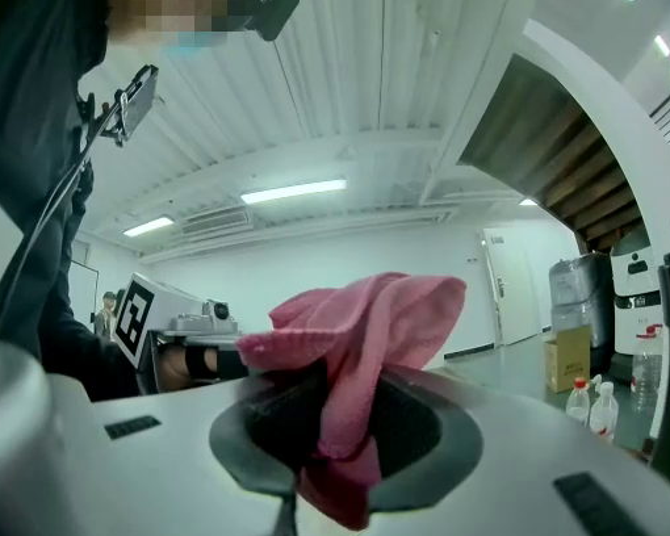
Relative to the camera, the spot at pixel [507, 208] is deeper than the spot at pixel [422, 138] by 122 cm.
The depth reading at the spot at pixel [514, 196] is 233 cm.
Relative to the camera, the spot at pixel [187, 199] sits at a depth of 235 cm.
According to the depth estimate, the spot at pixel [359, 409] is 8 cm from the camera.
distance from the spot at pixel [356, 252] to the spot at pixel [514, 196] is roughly 273 cm
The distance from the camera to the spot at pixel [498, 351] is 240 cm.
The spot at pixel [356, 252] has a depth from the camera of 318 cm.
